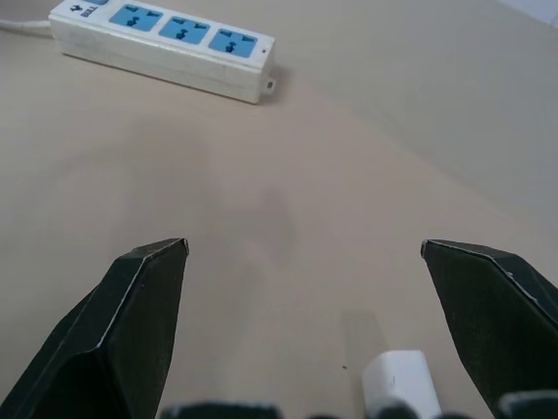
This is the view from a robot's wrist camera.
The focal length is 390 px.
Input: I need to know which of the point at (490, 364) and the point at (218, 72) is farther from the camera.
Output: Looks like the point at (218, 72).
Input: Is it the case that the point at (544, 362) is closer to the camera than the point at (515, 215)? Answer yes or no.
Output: yes
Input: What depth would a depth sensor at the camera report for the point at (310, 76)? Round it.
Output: I'd estimate 35 centimeters.
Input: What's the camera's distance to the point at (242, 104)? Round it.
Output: Around 31 centimeters.
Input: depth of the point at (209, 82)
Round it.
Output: That's 30 centimeters.
